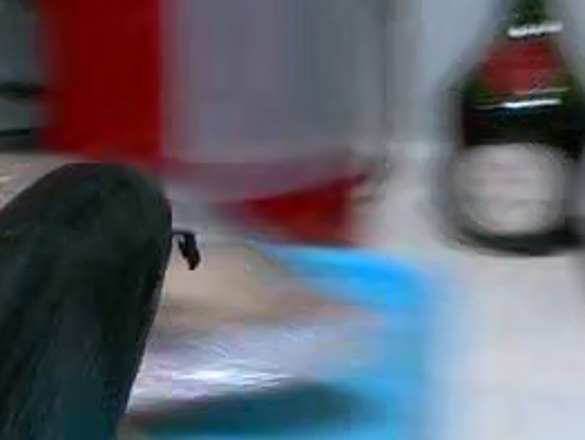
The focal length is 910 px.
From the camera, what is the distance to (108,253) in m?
0.09

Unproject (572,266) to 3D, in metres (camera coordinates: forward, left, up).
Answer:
(0.484, -0.153, -0.026)

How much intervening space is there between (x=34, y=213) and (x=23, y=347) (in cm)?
1.6

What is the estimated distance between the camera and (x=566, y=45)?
1.608 feet

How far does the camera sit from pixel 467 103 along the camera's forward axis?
1.640ft

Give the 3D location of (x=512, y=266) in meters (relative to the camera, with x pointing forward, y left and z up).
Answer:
(0.486, -0.120, -0.025)

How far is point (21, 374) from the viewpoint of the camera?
69 millimetres

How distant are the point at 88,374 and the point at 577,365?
1.087ft

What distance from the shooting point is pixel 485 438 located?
32.6cm

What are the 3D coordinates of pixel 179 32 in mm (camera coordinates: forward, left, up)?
(404, 50, 84)

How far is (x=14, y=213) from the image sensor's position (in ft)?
0.27

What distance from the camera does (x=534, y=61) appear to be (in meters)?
0.48

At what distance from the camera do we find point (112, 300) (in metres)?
0.09

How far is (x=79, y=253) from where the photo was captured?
8.0 cm

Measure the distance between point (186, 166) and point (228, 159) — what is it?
1.9 cm
